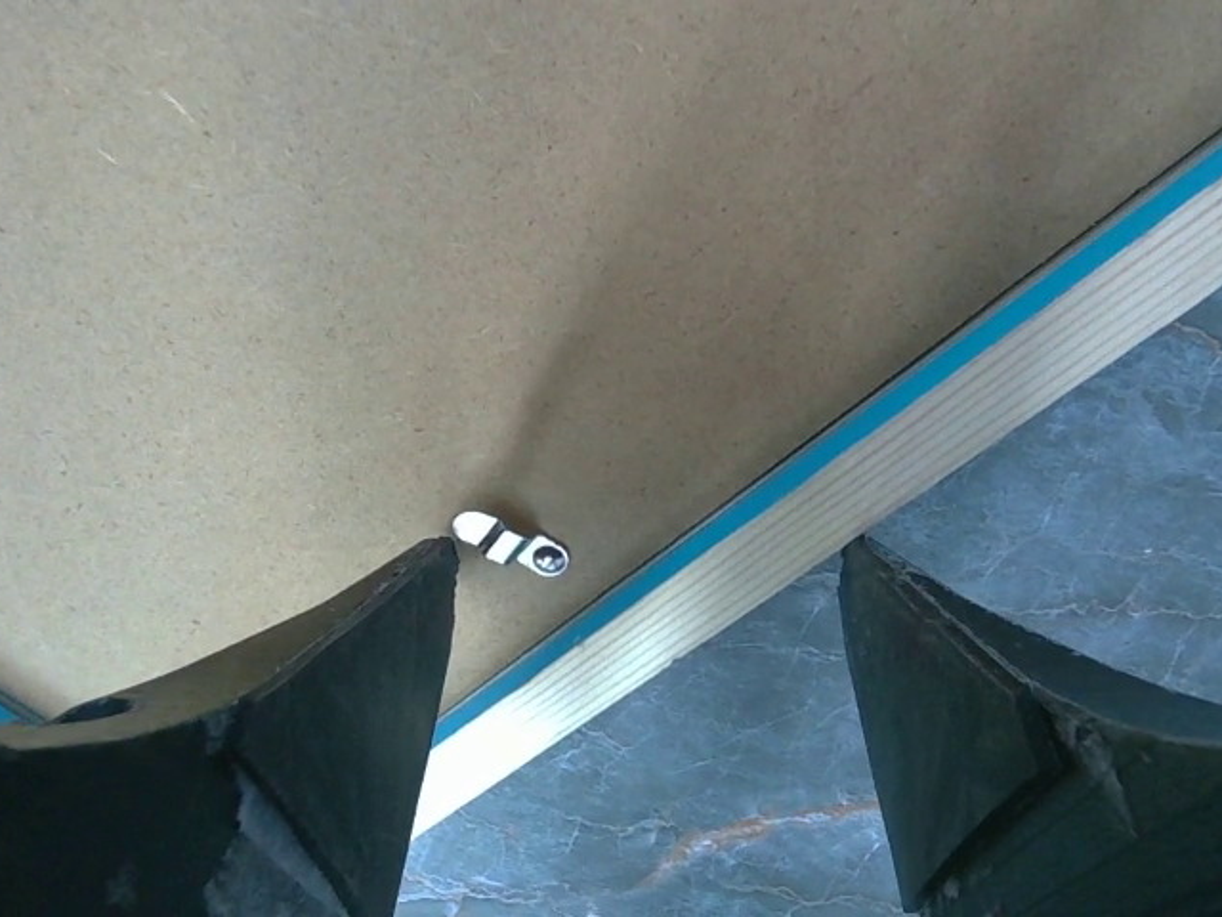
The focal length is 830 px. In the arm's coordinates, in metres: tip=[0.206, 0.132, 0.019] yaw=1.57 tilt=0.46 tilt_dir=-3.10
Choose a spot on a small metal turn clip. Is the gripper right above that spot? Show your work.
Small metal turn clip: pixel (537, 553)
Going straight down, the gripper lands at: (646, 536)
Offset right in the image ~ -0.020 m
Offset up in the image ~ -0.003 m
Image right, in the arm's axes = (cos(yaw), sin(yaw)) = (cos(1.57), sin(1.57)) = (0.001, 1.000)
Image up, in the arm's axes = (-sin(yaw), cos(yaw)) = (-1.000, 0.001)
Move = offset right * image right + offset up * image up = -0.020 * (0.001, 1.000) + (-0.003) * (-1.000, 0.001) = (0.003, -0.020) m
Target = tip + move = (0.206, 0.132) + (0.003, -0.020) = (0.209, 0.112) m
Distance to move = sqrt(0.003**2 + (-0.020)**2) = 0.02022 m
Lined up (within 0.02 m)? 0.02022 >= 0.02, so no
